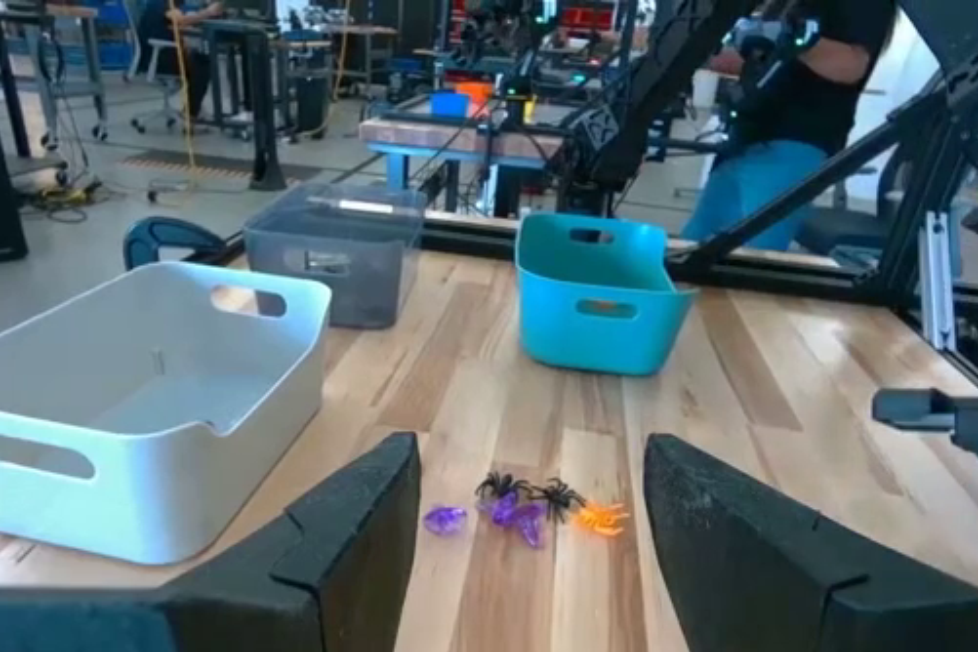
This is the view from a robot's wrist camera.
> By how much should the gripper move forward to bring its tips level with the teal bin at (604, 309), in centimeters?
40.1 centimeters
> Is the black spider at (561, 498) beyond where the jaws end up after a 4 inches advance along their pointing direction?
Yes
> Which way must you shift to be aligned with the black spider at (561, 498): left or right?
Right
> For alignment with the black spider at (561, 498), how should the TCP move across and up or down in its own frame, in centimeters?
Right 3.6 centimeters; down 14.8 centimeters
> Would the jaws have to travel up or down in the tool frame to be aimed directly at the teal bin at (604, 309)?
Down
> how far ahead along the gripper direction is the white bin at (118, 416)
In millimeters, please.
270 millimeters
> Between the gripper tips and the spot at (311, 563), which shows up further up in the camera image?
The gripper tips
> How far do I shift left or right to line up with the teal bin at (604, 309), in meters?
Right 0.088 meters
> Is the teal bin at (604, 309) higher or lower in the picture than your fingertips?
Higher
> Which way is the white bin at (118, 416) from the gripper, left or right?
Left
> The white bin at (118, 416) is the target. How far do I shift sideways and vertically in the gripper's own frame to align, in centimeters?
Left 24.5 centimeters; down 11.9 centimeters
